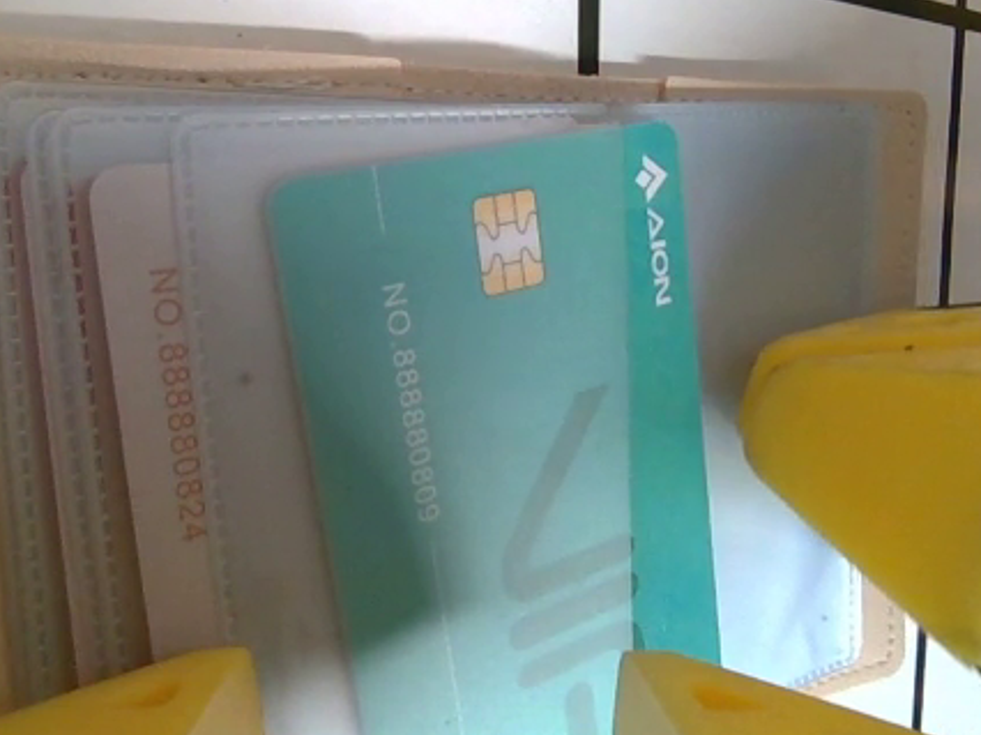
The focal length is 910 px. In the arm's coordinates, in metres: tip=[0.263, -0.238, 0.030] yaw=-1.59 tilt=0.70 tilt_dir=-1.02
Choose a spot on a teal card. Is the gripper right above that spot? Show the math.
Teal card: pixel (496, 496)
Where the gripper would land: (371, 650)
Error right in the image ≈ 0.016 m
Error up in the image ≈ 0.016 m
Image right, in the arm's axes = (cos(yaw), sin(yaw)) = (cos(-1.59), sin(-1.59)) = (-0.019, -1.000)
Image up, in the arm's axes = (-sin(yaw), cos(yaw)) = (1.000, -0.019)
Move = error right · image right + error up · image up = 0.016 · (-0.019, -1.000) + 0.016 · (1.000, -0.019) = (0.016, -0.016) m
New position = tip + move = (0.263, -0.238) + (0.016, -0.016) = (0.279, -0.254) m
Distance to move = √(0.016² + (-0.016)²) = 0.023 m
Lined up (within 0.02 m)? 0.023 ≥ 0.02, so no
